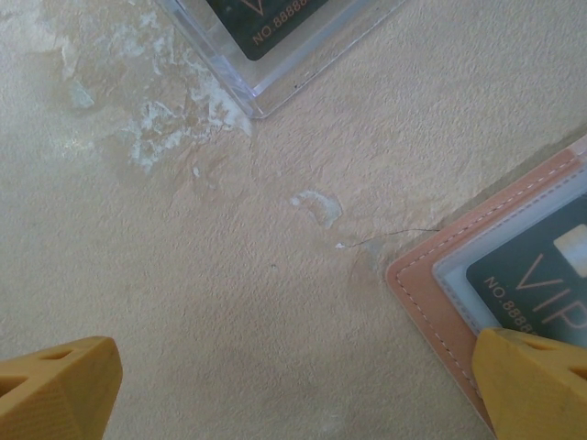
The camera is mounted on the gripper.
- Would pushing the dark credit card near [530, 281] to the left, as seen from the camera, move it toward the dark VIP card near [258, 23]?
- Yes
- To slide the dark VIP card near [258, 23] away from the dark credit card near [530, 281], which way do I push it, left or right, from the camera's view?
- Left
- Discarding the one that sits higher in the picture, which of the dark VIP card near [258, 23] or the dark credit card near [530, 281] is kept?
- The dark credit card
